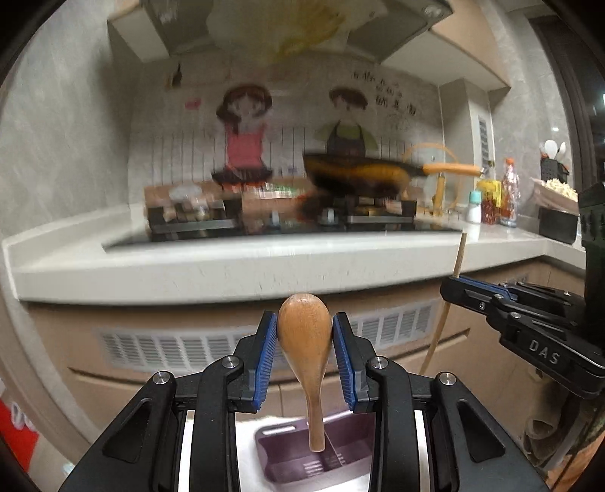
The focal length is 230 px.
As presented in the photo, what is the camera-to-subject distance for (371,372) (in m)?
0.074

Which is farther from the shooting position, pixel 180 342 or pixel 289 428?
pixel 180 342

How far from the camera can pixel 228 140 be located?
717mm

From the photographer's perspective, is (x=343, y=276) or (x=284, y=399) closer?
(x=343, y=276)

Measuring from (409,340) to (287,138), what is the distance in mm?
738

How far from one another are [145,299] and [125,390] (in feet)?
0.794

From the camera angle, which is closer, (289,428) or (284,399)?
(289,428)

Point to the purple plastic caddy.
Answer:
(291, 460)

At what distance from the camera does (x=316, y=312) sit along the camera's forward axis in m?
0.122

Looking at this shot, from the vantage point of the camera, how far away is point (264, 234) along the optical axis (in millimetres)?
326

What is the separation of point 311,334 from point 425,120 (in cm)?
115.5

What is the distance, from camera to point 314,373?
10.9 centimetres

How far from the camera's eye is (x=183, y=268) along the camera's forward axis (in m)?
0.230

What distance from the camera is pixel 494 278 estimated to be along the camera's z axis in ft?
1.323

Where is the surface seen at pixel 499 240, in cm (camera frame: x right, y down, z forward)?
(39.7, -3.2, 34.6)

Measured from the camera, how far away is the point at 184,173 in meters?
0.712

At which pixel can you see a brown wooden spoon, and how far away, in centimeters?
(304, 337), 11.6 centimeters

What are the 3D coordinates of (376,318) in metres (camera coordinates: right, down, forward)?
(0.113, 0.096, 0.339)

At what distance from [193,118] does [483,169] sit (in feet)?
3.985
